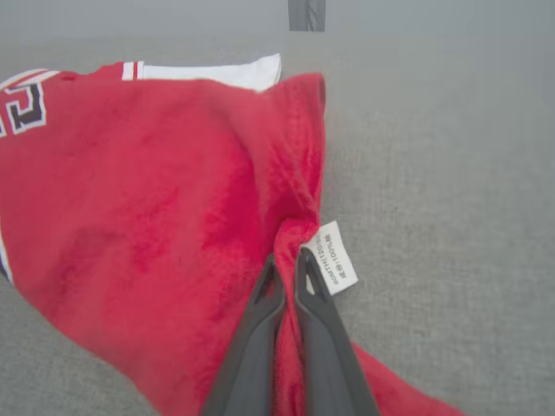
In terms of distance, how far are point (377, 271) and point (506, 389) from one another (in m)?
0.058

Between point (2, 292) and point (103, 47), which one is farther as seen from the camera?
point (103, 47)

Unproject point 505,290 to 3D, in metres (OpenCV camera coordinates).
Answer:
(0.091, 0.033, 0.110)

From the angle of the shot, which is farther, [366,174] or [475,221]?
[366,174]

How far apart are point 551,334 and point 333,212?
96 mm

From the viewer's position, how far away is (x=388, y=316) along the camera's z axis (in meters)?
0.107

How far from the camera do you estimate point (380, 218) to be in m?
0.136

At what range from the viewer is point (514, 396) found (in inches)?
3.48

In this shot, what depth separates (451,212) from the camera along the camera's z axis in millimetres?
136

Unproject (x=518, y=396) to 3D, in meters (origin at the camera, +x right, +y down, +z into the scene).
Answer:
(0.081, 0.063, 0.088)

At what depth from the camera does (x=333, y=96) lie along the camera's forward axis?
21.3 centimetres

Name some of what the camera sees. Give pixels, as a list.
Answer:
- white label (334, 257)

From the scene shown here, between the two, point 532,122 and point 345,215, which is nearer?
point 345,215

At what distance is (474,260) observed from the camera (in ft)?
0.391

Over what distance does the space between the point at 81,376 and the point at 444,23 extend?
0.669m

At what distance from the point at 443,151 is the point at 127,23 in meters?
0.720

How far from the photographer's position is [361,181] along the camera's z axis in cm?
15.2

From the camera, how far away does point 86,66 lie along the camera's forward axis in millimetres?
297
